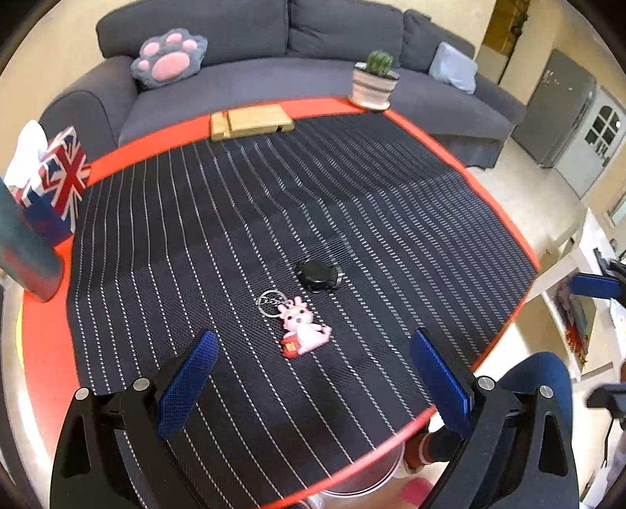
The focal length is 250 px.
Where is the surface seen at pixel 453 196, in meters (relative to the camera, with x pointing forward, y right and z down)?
(0.318, 0.211, -0.090)

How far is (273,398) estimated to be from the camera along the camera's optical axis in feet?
0.511

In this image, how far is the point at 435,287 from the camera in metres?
0.226

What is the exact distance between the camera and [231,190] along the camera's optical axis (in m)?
0.263

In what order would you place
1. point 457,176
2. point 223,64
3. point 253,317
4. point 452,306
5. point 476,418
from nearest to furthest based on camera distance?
1. point 476,418
2. point 253,317
3. point 452,306
4. point 457,176
5. point 223,64

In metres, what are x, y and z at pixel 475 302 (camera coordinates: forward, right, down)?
(0.222, 0.178, 0.051)

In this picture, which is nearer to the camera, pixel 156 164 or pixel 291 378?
pixel 291 378

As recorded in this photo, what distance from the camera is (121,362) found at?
0.146 m

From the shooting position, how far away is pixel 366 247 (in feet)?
0.791

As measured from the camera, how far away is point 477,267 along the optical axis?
9.84 inches

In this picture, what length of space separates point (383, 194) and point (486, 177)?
5.147 feet

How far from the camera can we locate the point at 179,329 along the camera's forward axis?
173 millimetres

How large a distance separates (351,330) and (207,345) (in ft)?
0.411

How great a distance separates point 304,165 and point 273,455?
0.310 m

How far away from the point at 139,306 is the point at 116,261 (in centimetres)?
6.5

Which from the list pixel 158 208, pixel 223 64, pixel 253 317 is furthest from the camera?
pixel 223 64

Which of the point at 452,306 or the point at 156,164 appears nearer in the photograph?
the point at 452,306

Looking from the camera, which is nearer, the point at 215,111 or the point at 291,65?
the point at 215,111

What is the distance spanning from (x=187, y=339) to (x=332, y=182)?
9.16 inches

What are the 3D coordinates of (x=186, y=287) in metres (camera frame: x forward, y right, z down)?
(0.192, -0.110, 0.028)

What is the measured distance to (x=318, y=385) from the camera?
0.542 feet

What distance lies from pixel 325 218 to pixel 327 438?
0.202 metres

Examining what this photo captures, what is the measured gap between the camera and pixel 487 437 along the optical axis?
39 mm
